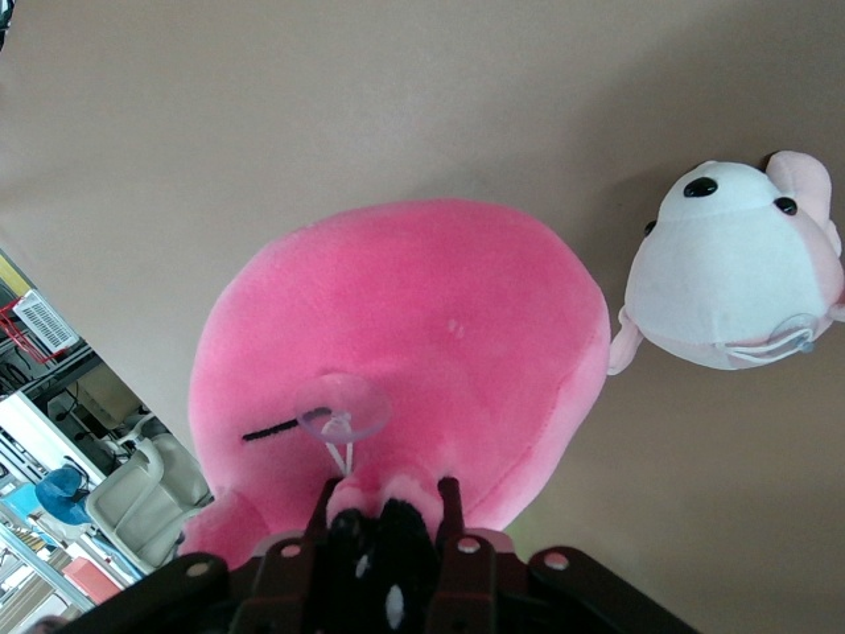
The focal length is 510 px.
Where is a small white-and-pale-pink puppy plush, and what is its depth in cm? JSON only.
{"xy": [733, 278], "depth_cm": 24.7}
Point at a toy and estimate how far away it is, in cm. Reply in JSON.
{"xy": [411, 330], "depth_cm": 16.8}
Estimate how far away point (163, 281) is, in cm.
83.2
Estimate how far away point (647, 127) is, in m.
0.372
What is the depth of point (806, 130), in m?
0.329
